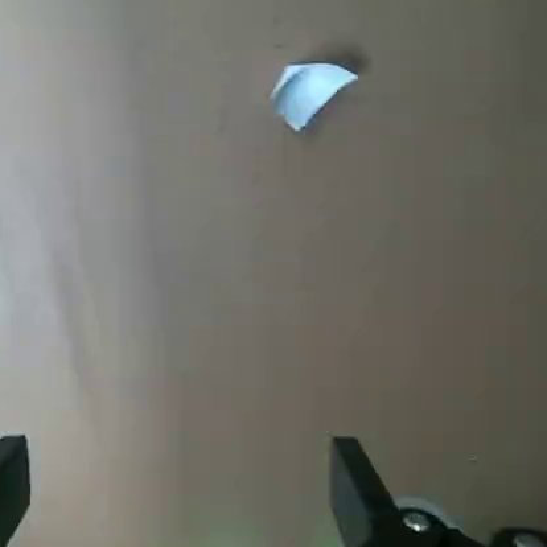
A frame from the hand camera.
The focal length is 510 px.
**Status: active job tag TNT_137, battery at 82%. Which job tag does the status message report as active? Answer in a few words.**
Job tag TNT_137

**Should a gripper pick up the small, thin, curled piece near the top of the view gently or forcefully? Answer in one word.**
Gently

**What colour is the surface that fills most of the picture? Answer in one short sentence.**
The surface is brown.

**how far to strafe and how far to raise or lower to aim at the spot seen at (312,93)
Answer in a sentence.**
Centering the claw on the spot seen at (312,93) means moving it 10 centimeters to the right and 17 centimeters up.

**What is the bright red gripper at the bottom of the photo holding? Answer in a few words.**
The gripper is black, holding nothing.

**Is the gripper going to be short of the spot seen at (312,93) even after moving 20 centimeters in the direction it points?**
Yes.

